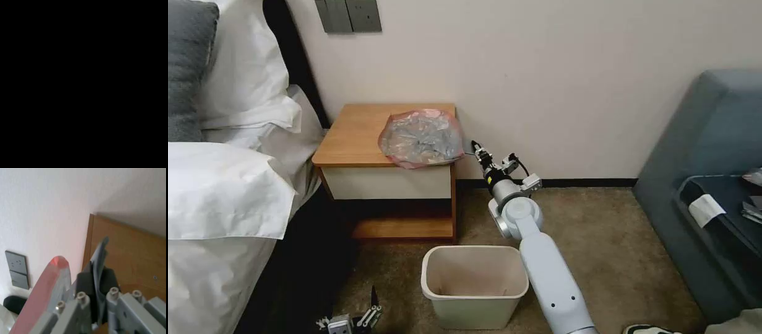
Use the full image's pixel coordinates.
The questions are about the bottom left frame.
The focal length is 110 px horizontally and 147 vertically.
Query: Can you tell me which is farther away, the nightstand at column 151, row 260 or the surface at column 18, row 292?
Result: The surface at column 18, row 292 is more distant.
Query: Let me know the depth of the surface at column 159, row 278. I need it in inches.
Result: The surface at column 159, row 278 sits about 9.3 in away.
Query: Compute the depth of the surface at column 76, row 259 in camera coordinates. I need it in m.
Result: About 0.449 m.
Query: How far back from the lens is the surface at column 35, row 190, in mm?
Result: Looks like 343 mm.
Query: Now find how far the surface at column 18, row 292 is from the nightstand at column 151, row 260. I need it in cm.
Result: About 65.7 cm, straight-line.
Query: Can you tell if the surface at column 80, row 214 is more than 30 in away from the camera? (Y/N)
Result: N
